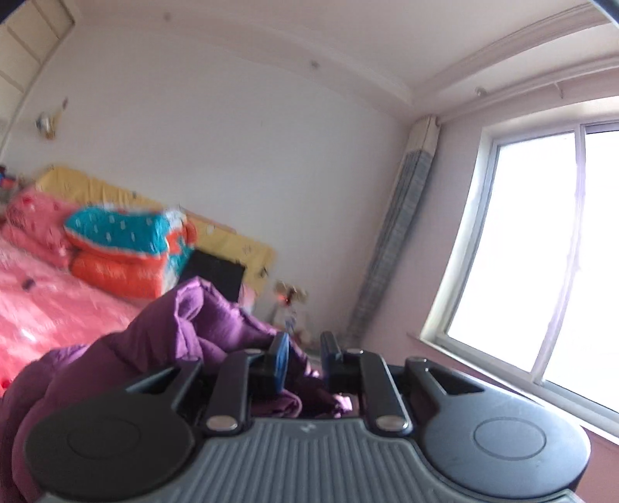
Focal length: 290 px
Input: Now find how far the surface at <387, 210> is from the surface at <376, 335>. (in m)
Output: 0.84
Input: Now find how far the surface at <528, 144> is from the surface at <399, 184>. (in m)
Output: 0.93
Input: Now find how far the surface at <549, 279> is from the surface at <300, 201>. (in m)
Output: 1.47
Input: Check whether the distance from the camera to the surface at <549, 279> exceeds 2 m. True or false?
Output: false
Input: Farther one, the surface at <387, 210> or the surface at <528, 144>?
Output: surface at <387, 210>
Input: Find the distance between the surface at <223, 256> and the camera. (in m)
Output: 1.68
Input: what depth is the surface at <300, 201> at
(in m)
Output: 1.79
